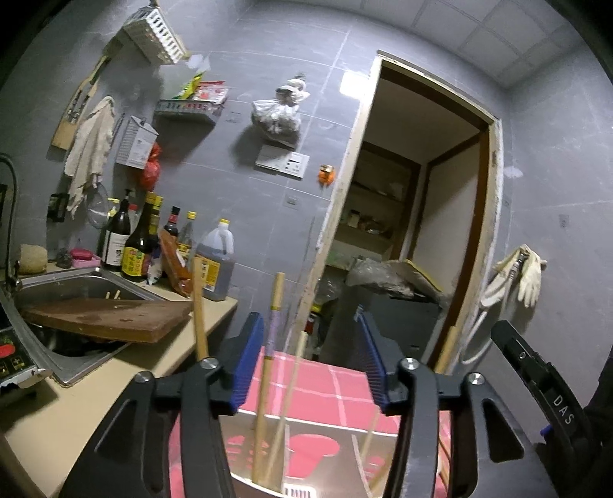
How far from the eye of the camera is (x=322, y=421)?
288 mm

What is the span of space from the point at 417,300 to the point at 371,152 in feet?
4.897

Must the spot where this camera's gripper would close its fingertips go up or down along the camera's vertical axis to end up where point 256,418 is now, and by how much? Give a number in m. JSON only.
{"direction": "down", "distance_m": 0.080}

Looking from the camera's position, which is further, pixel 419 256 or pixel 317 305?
pixel 317 305

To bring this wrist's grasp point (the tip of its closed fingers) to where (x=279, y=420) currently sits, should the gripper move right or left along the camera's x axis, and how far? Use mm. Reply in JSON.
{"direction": "left", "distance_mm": 21}

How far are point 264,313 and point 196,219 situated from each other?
1.343ft

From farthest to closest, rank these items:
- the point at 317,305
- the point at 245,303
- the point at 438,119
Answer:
the point at 317,305
the point at 438,119
the point at 245,303

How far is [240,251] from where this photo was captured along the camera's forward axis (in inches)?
30.42

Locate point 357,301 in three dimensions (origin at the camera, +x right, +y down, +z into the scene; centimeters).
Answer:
(28.9, 25.0, 133.6)

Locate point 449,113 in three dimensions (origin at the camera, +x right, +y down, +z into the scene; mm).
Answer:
(974, -996, 1172)

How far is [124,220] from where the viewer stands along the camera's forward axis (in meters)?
0.561

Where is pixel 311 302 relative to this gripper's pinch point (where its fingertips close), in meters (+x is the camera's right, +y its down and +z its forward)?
(0.013, 0.118, 0.677)

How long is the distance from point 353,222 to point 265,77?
60.46 inches

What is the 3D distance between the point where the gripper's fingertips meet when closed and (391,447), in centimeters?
14.3

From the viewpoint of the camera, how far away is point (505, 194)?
2.628 ft

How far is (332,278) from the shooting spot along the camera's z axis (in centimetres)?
201.3

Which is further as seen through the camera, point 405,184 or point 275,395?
point 405,184

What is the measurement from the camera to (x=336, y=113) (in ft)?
2.492

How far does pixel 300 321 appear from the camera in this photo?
0.807 metres

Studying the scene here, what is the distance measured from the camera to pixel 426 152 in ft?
5.911

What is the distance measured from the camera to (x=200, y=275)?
0.148 metres

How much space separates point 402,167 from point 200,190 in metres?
1.968

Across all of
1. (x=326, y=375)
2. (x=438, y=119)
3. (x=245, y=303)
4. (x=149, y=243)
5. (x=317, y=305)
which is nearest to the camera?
(x=326, y=375)

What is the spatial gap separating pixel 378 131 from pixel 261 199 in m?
1.612

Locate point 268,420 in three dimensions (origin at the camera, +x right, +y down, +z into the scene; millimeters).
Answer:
(-29, 120, 143)

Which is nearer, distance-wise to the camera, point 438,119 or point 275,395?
point 275,395

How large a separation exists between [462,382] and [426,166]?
2.365 meters
